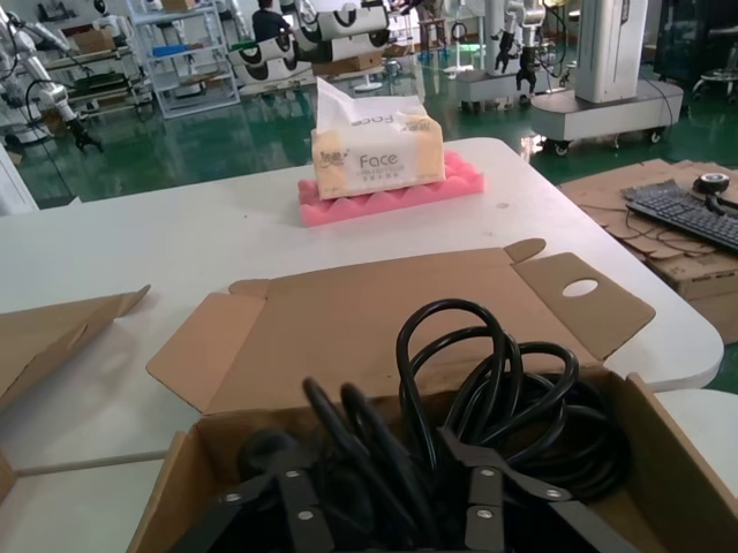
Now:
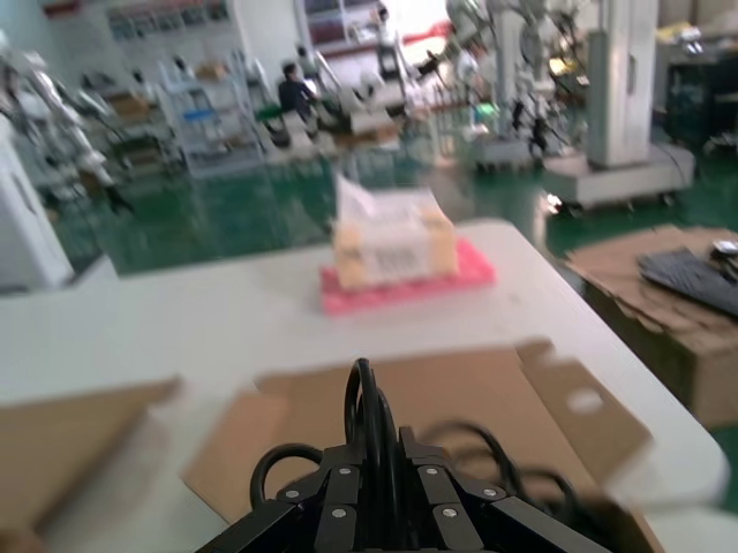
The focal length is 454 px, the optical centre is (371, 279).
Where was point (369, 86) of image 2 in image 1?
[350, 11]
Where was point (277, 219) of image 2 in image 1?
[255, 161]
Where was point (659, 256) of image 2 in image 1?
[644, 188]
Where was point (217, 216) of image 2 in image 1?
[192, 158]
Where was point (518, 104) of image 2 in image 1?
[506, 34]
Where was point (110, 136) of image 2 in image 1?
[73, 74]
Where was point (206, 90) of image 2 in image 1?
[176, 22]
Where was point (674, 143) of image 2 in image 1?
[663, 81]
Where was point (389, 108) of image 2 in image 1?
[371, 33]
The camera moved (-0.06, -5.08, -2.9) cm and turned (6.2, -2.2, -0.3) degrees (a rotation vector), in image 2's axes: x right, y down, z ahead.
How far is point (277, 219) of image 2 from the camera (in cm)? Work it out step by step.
In image 1: (255, 161)
Lens distortion: small
With the camera's turn undone = (255, 161) rotated by (-6.2, 2.2, 0.3) degrees = (276, 212)
Parallax in y = 212 - 219 = -7 px, too small to triangulate
Depth by eye ≈ 355.3 cm
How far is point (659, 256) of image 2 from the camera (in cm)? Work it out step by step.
In image 1: (644, 188)
Lens distortion: small
With the camera's turn undone = (644, 188) rotated by (-6.2, 2.2, 0.3) degrees = (664, 238)
Parallax in y = 238 - 256 = -18 px
Pixels from centre = 238 - 279 = -41 px
Depth = (focal length * move down - pixels from centre * move ahead) / parallax = (454 * (-5.08) - (-41) * (-2.9)) / (-18) = (-2306.32 - 118.9) / (-18) = -2425.22 / (-18) = 134.7 cm
